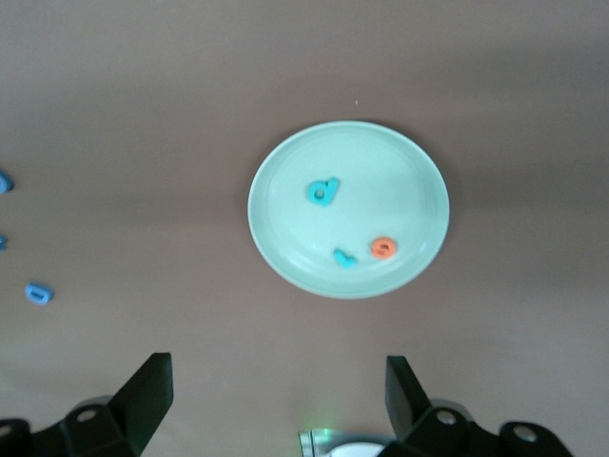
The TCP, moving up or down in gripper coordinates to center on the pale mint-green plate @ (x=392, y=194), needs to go 7 cm up.
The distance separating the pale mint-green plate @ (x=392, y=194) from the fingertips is 25 cm.
